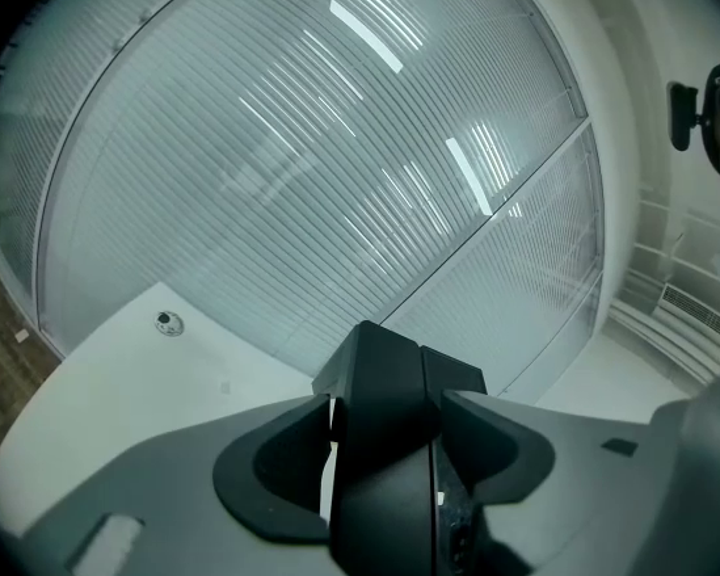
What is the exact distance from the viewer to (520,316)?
29.07 inches

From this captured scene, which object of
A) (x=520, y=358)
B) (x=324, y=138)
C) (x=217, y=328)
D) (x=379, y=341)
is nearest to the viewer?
(x=379, y=341)

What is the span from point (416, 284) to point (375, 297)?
126mm

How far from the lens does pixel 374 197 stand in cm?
45.1

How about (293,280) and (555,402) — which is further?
(555,402)

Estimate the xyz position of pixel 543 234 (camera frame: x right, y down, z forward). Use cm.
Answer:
(73.9, -23.5, 60.0)

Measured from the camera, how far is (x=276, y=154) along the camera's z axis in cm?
36.2

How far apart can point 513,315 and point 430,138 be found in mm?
777

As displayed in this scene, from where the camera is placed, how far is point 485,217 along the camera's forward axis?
1.717 feet

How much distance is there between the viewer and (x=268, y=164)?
0.368 metres

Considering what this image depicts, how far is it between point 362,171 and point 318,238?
18.5 centimetres

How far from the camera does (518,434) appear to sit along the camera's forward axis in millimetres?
44

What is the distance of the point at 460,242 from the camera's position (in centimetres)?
53.8

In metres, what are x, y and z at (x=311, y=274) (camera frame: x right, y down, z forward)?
(-0.122, -0.033, 0.496)

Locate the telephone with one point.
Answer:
[388,490]

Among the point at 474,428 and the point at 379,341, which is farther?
the point at 379,341

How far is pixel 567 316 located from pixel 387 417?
1579 millimetres

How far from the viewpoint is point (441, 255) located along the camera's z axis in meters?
0.544
